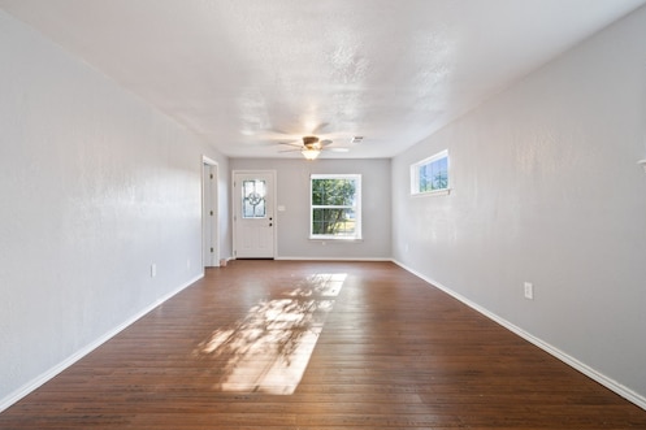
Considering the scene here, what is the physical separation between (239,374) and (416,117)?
3.41 metres

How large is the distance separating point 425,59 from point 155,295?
355cm

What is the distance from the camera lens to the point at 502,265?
338cm

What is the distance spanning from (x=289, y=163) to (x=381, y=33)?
5203 mm

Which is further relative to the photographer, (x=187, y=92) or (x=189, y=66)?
(x=187, y=92)

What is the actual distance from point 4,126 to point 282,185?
5.60m

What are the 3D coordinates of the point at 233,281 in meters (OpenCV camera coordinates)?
(-1.42, 1.02, 5.10)

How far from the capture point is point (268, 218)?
7238 mm

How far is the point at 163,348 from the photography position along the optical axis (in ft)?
8.50

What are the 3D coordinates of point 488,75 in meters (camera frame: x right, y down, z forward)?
(1.35, -1.16, 2.90)

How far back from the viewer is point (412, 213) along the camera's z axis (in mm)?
6088

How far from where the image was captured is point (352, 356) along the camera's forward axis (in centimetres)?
259

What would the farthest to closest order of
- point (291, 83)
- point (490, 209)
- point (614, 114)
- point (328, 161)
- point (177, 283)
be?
point (328, 161) → point (177, 283) → point (490, 209) → point (291, 83) → point (614, 114)

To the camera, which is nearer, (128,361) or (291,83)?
(128,361)

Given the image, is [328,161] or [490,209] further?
[328,161]

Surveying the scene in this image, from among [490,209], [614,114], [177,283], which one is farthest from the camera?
[177,283]

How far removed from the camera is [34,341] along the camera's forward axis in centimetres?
194

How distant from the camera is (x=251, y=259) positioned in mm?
7214

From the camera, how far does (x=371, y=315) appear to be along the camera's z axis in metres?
3.62

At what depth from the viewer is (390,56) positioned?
2440 millimetres

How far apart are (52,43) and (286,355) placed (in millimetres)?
2750

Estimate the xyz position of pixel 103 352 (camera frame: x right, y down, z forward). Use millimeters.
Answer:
(-1725, 1075, 2482)

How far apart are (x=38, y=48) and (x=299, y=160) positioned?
5.39 meters
